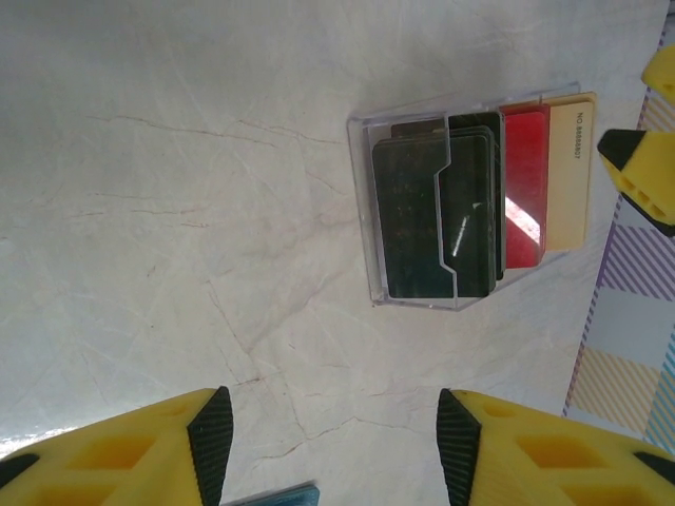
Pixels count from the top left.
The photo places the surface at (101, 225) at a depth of 14 cm.
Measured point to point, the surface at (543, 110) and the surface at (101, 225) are 21 cm apart.
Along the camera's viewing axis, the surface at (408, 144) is 20 cm out.
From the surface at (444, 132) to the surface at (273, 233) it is 9 cm.
